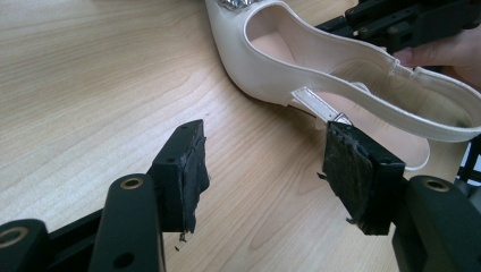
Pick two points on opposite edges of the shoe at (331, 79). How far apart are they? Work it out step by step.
Physical span ~ 18.8 cm
Edge pixels: (211, 25), (465, 140)
Span in the image = sqrt((465 - 211)**2 + (140 - 25)**2) = 279 px
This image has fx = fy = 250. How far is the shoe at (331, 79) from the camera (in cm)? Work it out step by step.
Depth = focal length * physical span / span in the image = 250 * 18.8 / 279 = 16.8 cm
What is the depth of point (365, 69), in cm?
19.0
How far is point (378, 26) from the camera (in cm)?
20.3
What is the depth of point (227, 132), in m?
0.195
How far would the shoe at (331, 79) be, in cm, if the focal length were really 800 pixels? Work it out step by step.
Depth = focal length * physical span / span in the image = 800 * 18.8 / 279 = 53.9 cm
